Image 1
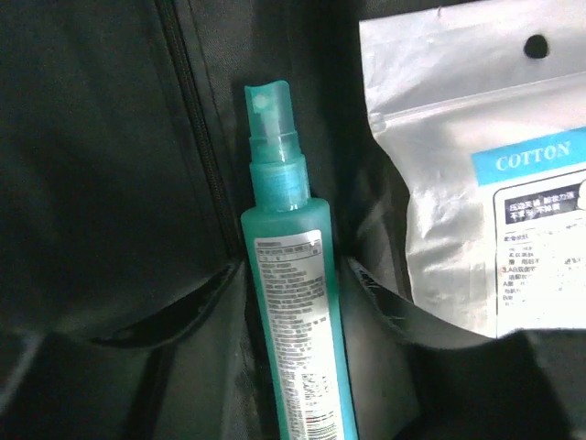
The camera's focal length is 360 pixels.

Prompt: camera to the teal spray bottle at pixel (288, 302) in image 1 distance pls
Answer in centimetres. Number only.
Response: 12.9

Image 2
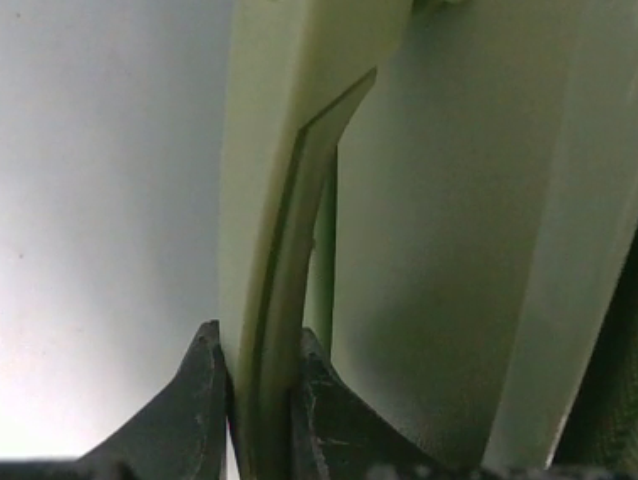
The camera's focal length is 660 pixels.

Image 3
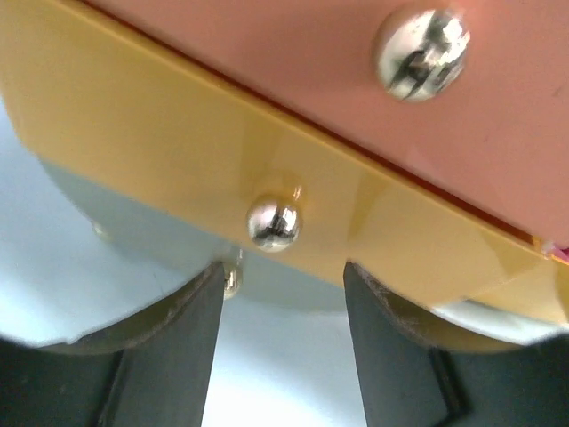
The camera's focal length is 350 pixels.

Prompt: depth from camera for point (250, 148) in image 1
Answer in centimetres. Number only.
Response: 12.2

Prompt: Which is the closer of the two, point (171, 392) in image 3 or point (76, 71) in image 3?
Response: point (171, 392) in image 3

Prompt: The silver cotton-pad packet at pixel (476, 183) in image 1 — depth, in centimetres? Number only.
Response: 10.7

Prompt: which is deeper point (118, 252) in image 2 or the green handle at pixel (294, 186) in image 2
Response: point (118, 252) in image 2

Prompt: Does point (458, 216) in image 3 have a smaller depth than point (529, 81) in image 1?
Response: no

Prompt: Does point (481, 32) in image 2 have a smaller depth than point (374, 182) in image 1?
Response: yes

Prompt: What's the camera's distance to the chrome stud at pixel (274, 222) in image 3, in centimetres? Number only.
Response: 13.9

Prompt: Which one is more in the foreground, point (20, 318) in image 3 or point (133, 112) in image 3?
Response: point (133, 112) in image 3

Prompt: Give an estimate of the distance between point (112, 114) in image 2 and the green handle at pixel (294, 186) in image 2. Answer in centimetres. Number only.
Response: 5.9

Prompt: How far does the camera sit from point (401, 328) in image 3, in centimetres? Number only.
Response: 7.6

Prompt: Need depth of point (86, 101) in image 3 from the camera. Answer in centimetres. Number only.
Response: 12.4

